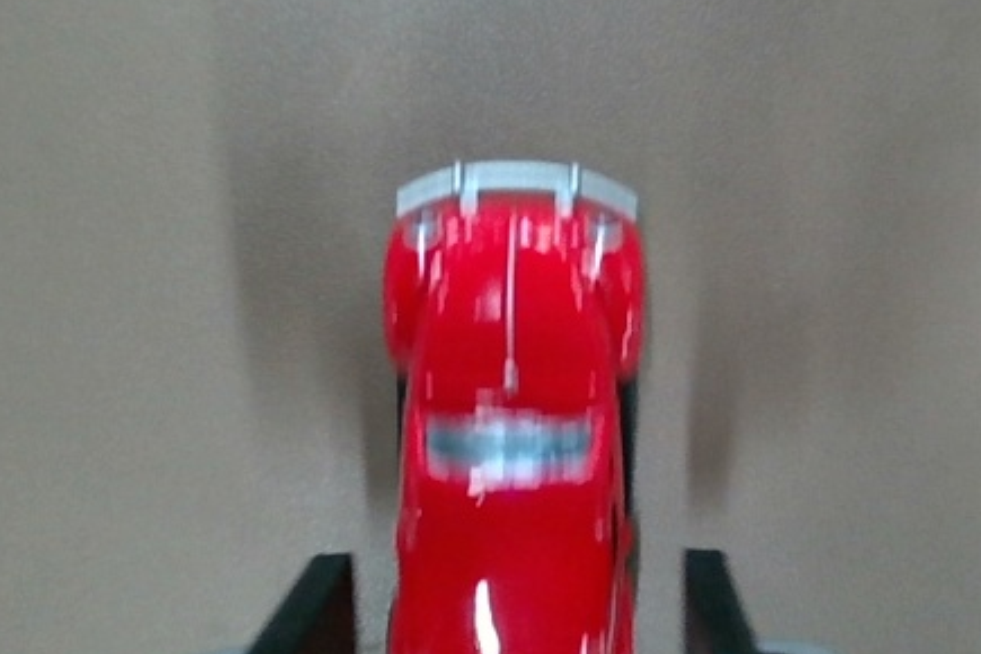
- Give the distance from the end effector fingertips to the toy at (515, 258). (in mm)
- ~69 millimetres
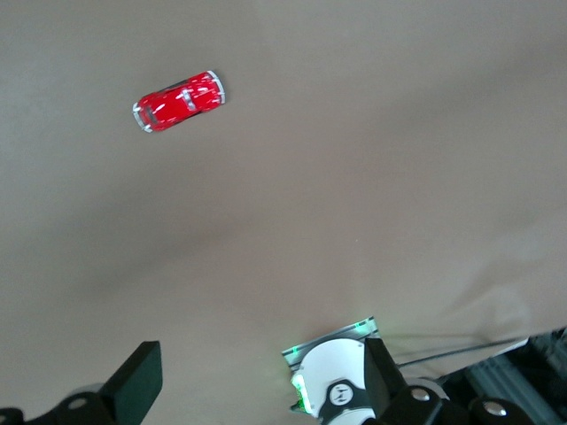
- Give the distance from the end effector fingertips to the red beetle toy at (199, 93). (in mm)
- ~360 millimetres
